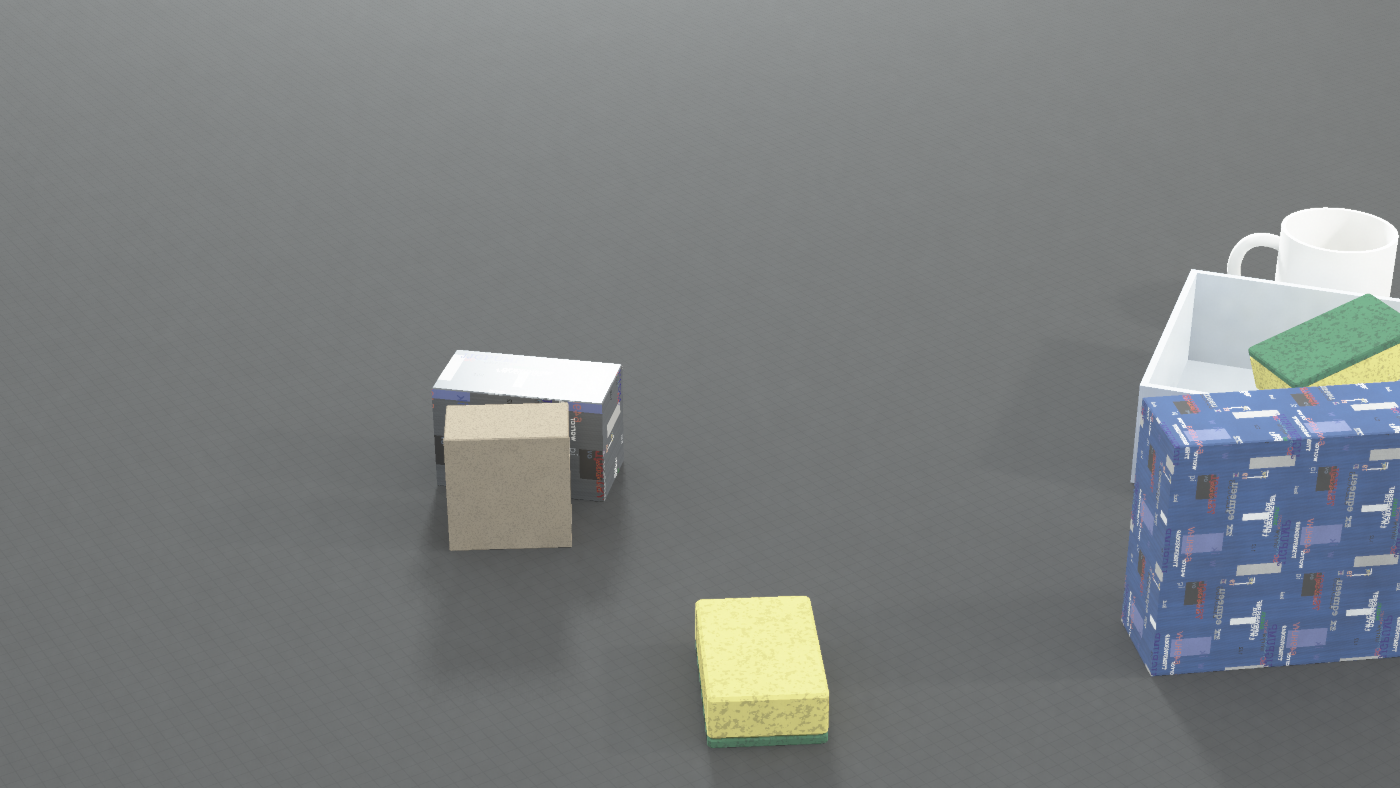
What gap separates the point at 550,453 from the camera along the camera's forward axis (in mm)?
1524

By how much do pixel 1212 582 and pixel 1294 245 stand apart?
0.463 metres

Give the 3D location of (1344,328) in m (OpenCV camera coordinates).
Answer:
(0.442, -0.045, 1.632)

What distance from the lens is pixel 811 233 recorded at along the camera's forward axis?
2.011m

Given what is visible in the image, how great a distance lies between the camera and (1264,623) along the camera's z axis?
4.650 feet

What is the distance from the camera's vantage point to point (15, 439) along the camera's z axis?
1.689 metres

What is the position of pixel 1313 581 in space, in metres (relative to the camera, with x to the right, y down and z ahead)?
(0.363, 0.111, 1.408)

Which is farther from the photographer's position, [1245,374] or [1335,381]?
[1245,374]

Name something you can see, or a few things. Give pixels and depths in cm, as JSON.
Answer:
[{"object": "sponge", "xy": [761, 672], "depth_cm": 136.8}]

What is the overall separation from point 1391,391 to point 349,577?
25.81 inches

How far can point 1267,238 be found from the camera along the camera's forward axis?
1811 mm

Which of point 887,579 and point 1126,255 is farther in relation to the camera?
point 1126,255

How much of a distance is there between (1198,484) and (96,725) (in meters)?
0.652

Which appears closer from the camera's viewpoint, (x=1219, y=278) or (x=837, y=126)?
(x=1219, y=278)

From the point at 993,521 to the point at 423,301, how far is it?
1.770 ft

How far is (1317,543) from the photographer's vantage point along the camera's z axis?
1.396 metres

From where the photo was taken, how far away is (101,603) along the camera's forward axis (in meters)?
1.498

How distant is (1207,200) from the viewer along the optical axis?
207.3cm
